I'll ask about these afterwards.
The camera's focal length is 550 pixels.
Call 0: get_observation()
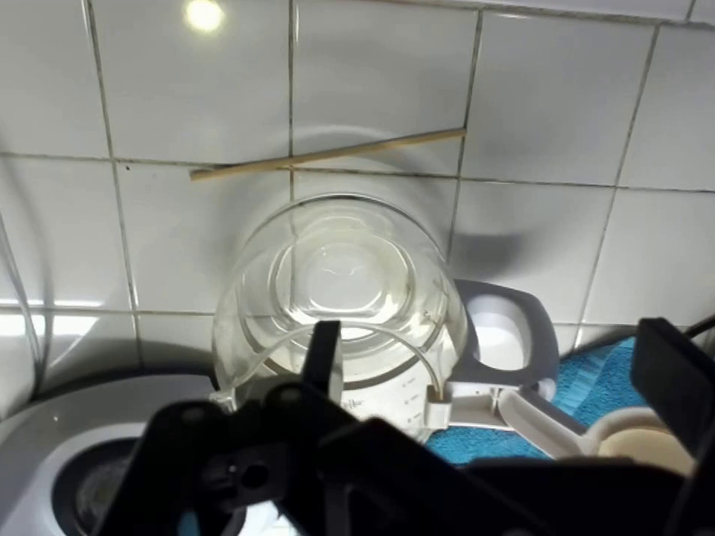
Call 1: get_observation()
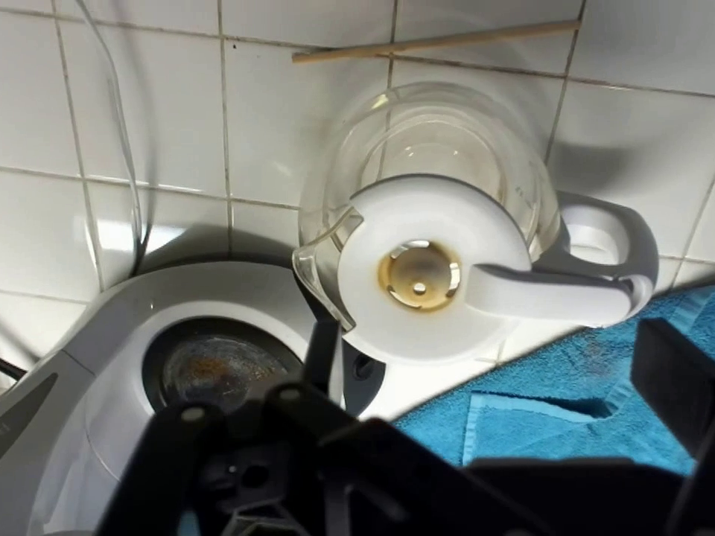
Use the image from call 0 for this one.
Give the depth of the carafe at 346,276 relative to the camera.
about 391 mm
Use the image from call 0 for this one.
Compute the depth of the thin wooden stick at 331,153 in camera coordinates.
about 358 mm
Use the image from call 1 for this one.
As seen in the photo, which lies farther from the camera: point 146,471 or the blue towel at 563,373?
the blue towel at 563,373
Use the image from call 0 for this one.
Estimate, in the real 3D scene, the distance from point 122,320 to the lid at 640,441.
about 346 mm
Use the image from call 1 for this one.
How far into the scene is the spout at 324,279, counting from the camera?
about 281 mm
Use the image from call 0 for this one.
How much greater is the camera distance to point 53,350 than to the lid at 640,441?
about 198 mm
